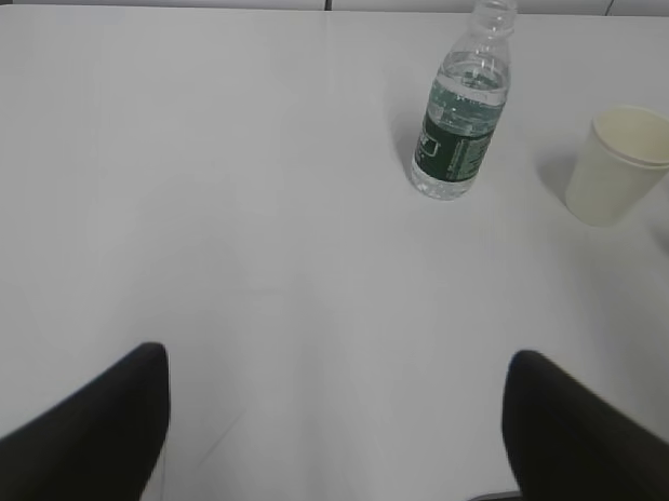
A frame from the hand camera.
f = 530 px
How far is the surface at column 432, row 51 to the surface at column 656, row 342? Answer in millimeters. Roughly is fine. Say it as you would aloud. three hundred ninety millimetres
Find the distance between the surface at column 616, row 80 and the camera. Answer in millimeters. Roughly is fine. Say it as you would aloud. six hundred eleven millimetres
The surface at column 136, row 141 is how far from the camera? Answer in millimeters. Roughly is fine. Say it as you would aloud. four hundred eighty-eight millimetres
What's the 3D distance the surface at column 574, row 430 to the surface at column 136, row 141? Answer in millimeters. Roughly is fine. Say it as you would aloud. four hundred seventy-three millimetres
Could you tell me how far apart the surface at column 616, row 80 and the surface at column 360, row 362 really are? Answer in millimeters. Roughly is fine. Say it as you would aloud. four hundred seventy-four millimetres
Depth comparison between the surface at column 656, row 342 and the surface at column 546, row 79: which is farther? the surface at column 546, row 79
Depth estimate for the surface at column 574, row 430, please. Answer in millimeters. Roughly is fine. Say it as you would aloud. ninety-two millimetres
